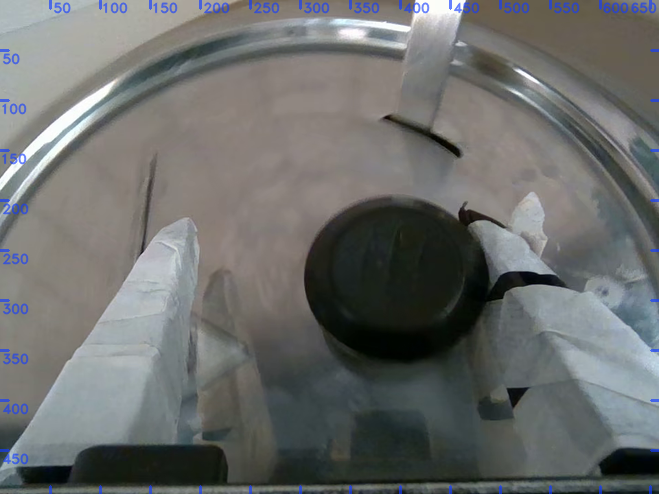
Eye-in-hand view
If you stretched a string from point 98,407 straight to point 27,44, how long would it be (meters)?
0.221 metres
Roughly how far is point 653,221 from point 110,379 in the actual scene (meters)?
0.147 metres
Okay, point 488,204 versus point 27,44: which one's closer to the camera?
Point 488,204
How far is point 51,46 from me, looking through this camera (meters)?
0.205 metres
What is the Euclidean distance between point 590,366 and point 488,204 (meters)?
0.076 metres
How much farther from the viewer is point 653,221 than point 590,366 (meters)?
0.054 metres
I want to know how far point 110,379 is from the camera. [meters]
0.073 metres
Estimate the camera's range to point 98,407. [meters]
0.068 metres
